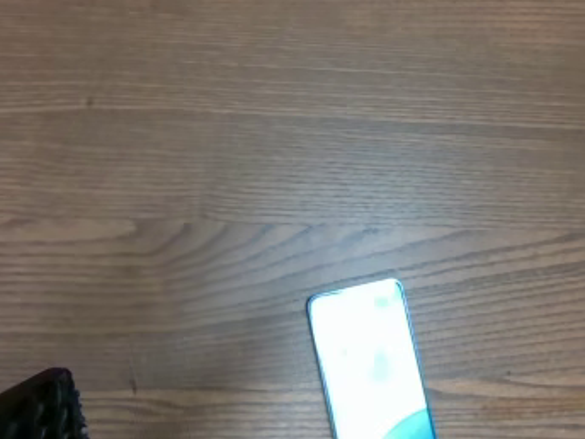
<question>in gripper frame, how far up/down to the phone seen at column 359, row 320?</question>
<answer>Down 7.7 inches.</answer>
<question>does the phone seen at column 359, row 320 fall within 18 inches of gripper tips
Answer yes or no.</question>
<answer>Yes.</answer>
